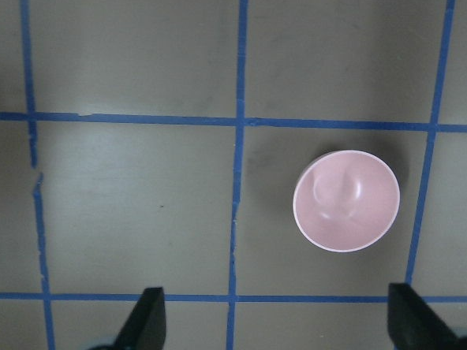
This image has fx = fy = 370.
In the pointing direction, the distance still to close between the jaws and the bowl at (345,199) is 302 mm.
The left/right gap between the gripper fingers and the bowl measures 110 mm to the right.
